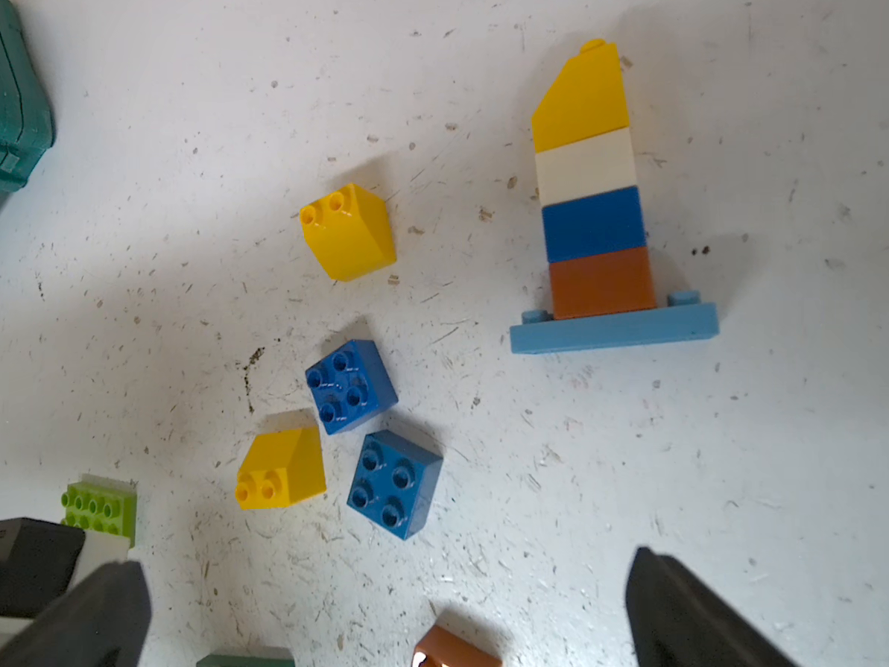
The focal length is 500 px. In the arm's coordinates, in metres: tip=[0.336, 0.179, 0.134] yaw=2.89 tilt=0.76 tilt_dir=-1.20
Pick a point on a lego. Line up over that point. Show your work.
Lego: pixel (395, 484)
Going straight down, the gripper lands at: (534, 480)
Error right in the picture: about -0.053 m
Error up in the picture: about -0.002 m
Picture right, in the arm's axes = (cos(yaw), sin(yaw)) = (cos(2.89), sin(2.89)) = (-0.969, 0.249)
Picture up, in the arm's axes = (-sin(yaw), cos(yaw)) = (-0.249, -0.969)
Move = error right * picture right + error up * picture up = -0.053 * (-0.969, 0.249) + (-0.002) * (-0.249, -0.969) = (0.052, -0.011) m
Goal = tip + move = (0.336, 0.179) + (0.052, -0.011) = (0.388, 0.168) m
Length of the move = sqrt(0.052^2 + (-0.011)^2) = 0.053 m
Lined up to begin with (within 0.02 m)? 0.053 >= 0.02, so no
